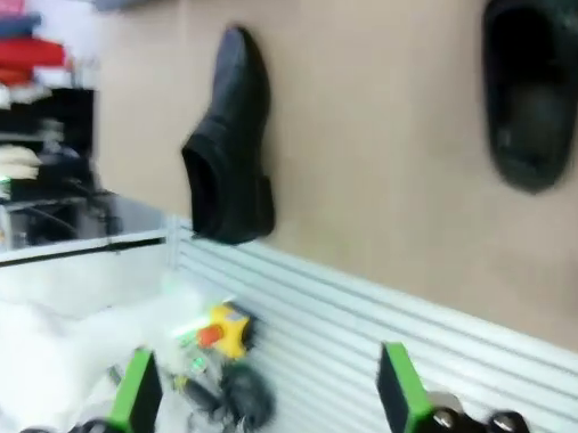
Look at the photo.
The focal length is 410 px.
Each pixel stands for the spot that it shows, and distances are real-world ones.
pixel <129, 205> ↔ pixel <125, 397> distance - 2897 mm
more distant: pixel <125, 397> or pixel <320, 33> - pixel <320, 33>
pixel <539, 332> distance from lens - 313 mm
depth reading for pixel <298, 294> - 682 mm
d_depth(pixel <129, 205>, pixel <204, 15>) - 2234 mm
